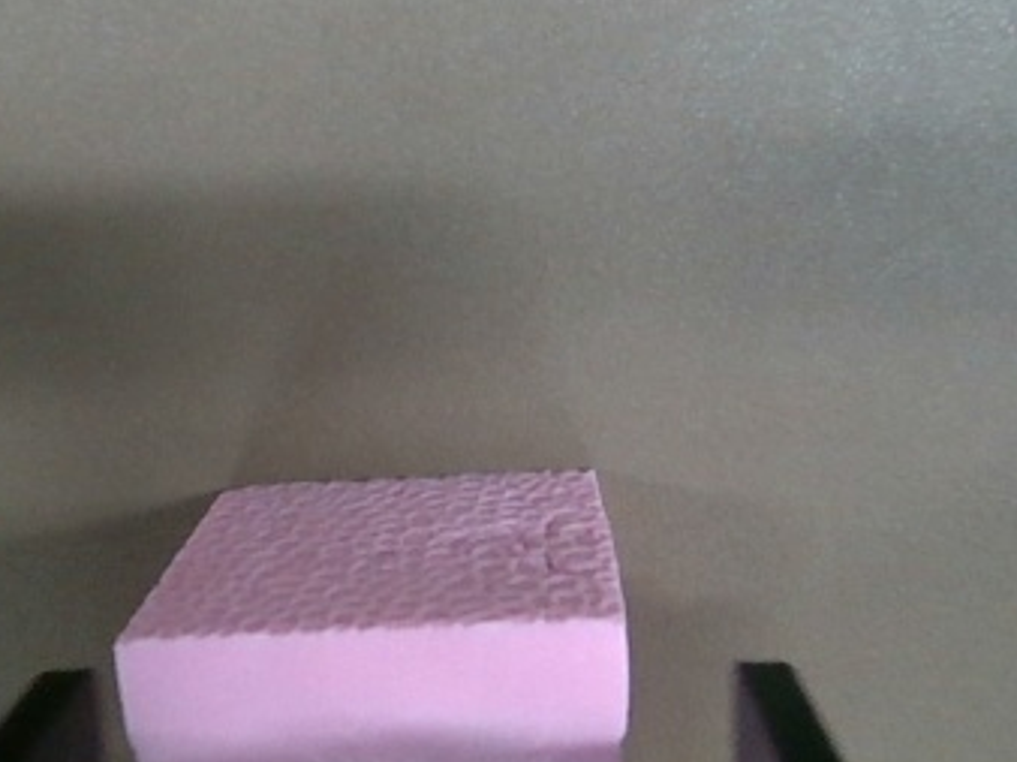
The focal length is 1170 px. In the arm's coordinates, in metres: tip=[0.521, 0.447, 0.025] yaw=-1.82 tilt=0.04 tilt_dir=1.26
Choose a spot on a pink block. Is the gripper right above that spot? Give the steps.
Pink block: pixel (383, 751)
Where the gripper would land: (417, 694)
Error right in the image ≈ -0.001 m
Error up in the image ≈ 0.011 m, ignoring height (the point only appears below the landing spot because of the viewpoint)
Image right, in the arm's axes = (cos(yaw), sin(yaw)) = (cos(-1.82), sin(-1.82)) = (-0.247, -0.969)
Image up, in the arm's axes = (-sin(yaw), cos(yaw)) = (0.969, -0.247)
Move = error right × image right + error up × image up = -0.001 × (-0.247, -0.969) + 0.011 × (0.969, -0.247) = (0.011, -0.002) m
New position = tip + move = (0.521, 0.447) + (0.011, -0.002) = (0.532, 0.445) m
Length of the move = √(0.011² + (-0.002)²) = 0.011 m
Lined up (within 0.02 m)? 0.011 < 0.02, so yes
